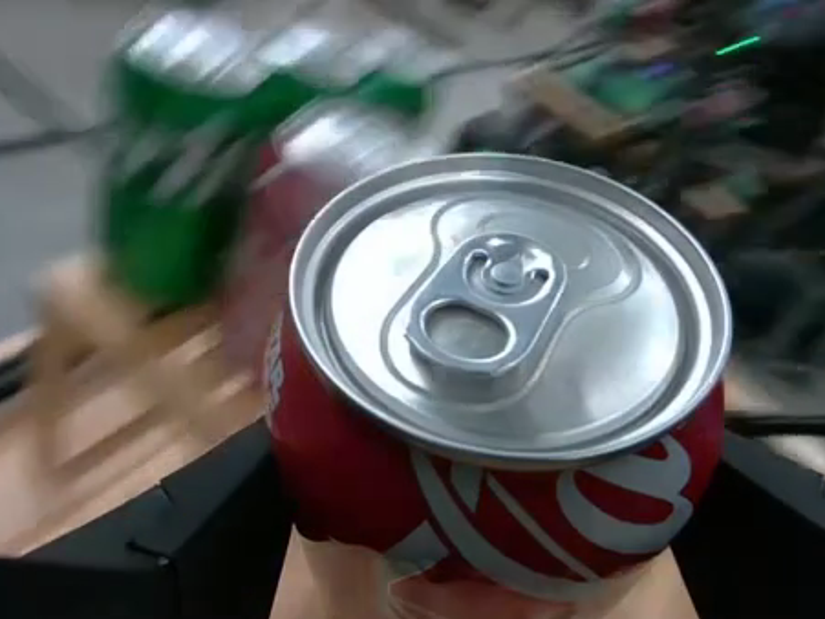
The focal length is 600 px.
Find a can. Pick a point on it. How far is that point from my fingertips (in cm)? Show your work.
Where the fingertips would meet: at (475, 438), depth ≈ 11.0 cm
Can: at (500, 345), depth ≈ 7.0 cm
Forward = object depth - fingertip depth = 7.0 - 11.0 = -4.0 cm
Right of the fingertips ≈ -0.1 cm
Down from the fingertips ≈ -1.8 cm
Straight-line distance = √(forward² + right² + down²) = √((-4.0)² + (-0.1)² + (-1.8)²) = 4.4 cm
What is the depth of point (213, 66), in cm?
21.9
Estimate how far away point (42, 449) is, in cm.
38.4
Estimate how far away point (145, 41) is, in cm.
22.7
